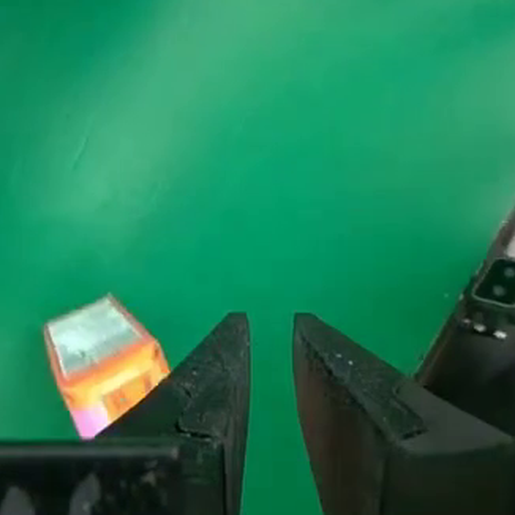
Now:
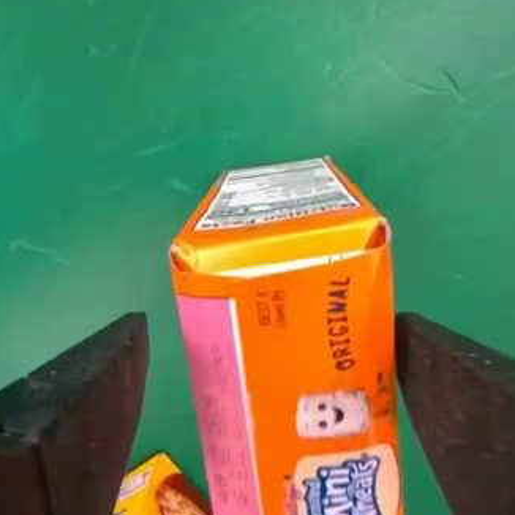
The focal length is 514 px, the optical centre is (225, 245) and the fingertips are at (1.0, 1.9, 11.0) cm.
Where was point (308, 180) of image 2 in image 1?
[107, 323]
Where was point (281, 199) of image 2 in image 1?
[98, 341]
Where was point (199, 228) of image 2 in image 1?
[65, 374]
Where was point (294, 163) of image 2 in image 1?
[89, 308]
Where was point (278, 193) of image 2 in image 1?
[93, 337]
